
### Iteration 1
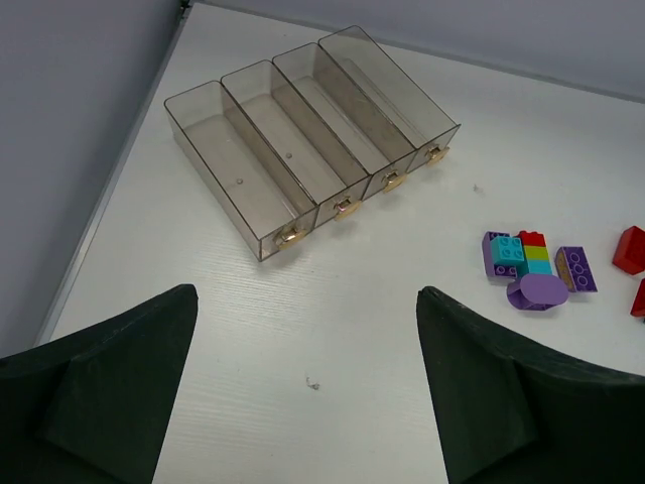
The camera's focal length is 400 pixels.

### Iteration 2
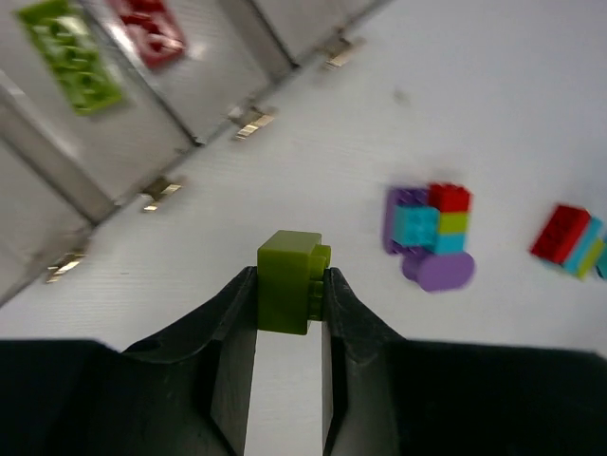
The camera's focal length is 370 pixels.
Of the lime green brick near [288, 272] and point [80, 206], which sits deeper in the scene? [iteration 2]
point [80, 206]

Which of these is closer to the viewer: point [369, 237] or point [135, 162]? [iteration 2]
point [135, 162]

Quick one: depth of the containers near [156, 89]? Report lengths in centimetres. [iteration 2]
~26.5 cm

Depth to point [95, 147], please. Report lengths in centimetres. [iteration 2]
~26.4 cm

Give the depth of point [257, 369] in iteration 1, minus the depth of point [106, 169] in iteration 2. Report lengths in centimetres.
15.6 cm

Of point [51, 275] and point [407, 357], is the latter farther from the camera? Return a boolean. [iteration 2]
false

